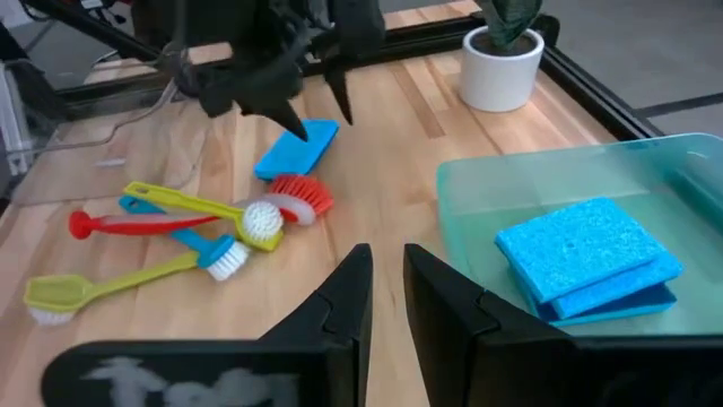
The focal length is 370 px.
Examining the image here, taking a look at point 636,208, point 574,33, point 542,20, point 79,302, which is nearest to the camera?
point 79,302

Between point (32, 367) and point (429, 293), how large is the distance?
385 mm

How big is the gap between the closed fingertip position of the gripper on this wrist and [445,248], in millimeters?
251

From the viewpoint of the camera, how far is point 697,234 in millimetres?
332

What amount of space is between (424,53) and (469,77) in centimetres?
15.5

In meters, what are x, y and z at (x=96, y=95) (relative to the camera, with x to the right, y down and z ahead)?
(-0.414, -0.168, 0.572)

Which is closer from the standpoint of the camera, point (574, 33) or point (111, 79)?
point (111, 79)

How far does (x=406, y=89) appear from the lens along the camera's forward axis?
536 millimetres

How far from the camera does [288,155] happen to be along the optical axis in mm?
426

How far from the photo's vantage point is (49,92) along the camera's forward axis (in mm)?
517

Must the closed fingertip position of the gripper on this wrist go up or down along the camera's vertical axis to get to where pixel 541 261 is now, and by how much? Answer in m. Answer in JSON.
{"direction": "down", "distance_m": 0.026}

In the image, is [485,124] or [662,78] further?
[662,78]

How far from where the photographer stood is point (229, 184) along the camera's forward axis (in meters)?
0.433

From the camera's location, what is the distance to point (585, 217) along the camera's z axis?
0.981 feet

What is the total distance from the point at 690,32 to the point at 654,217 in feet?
9.292

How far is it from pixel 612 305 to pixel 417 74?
409 mm

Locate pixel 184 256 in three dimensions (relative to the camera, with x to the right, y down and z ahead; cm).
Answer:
(-17.1, 5.2, 35.8)

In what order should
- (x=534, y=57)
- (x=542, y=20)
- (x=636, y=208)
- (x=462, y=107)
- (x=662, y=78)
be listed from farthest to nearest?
(x=662, y=78)
(x=542, y=20)
(x=462, y=107)
(x=534, y=57)
(x=636, y=208)

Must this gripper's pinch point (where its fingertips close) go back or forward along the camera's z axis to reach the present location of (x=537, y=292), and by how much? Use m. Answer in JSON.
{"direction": "forward", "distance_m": 0.157}

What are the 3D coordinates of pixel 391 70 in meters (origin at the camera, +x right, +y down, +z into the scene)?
(0.049, -0.206, 0.574)

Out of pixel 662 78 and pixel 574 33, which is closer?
pixel 662 78

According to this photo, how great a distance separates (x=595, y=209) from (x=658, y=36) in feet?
9.088

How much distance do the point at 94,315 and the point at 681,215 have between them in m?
0.557

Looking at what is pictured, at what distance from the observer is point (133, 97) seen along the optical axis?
1.855 feet

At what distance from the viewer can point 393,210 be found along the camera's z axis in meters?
0.385

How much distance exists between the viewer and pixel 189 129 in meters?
0.499

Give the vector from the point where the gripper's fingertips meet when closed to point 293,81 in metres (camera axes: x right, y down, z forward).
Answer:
(-0.061, -0.110, 0.171)
